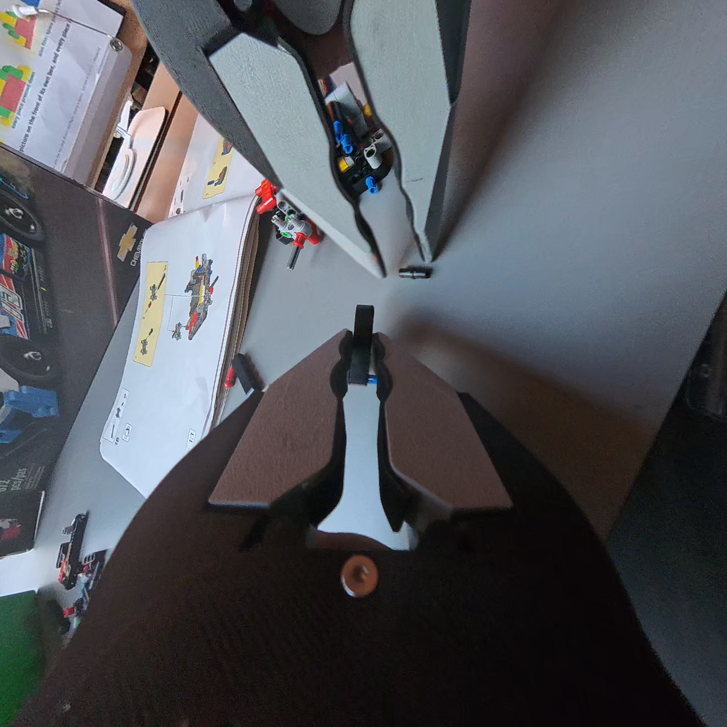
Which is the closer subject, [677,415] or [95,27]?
[677,415]

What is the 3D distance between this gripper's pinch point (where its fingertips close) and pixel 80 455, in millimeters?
415

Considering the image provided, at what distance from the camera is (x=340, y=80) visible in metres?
0.228

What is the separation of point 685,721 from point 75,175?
21.93 inches

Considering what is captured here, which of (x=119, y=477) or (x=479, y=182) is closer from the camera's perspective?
(x=479, y=182)

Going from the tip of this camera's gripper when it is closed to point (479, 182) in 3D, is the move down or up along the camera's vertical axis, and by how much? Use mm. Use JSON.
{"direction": "up", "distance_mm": 75}

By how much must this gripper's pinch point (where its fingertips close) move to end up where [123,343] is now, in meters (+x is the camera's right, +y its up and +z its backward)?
(-0.285, 0.008, -0.210)

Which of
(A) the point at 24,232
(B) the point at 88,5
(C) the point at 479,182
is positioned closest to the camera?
(C) the point at 479,182

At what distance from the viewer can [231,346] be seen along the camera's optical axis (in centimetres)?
23.1

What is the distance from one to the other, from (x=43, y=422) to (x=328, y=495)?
0.488 meters

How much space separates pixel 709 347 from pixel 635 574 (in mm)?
76

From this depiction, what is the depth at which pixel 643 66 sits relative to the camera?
0.122 meters

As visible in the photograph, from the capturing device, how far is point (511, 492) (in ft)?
0.219

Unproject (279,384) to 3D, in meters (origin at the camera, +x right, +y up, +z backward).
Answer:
(-0.027, -0.007, -0.099)

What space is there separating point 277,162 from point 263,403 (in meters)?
0.090

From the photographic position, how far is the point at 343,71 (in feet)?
0.751

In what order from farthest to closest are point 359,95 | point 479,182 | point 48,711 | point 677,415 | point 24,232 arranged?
point 24,232, point 359,95, point 479,182, point 677,415, point 48,711

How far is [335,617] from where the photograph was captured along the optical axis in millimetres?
45

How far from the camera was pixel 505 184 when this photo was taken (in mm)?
144

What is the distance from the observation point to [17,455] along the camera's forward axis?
36.9 cm

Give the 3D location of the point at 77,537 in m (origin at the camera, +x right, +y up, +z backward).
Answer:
(-0.290, -0.176, -0.309)

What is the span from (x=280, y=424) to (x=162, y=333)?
28.1cm

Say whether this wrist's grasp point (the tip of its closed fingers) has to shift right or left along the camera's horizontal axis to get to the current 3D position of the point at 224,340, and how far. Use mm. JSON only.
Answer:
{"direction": "left", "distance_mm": 104}

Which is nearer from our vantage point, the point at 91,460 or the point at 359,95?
the point at 359,95

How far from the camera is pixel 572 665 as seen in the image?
41 mm

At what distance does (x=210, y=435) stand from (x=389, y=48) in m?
0.124

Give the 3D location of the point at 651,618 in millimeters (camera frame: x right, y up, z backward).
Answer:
(87, -77, -92)
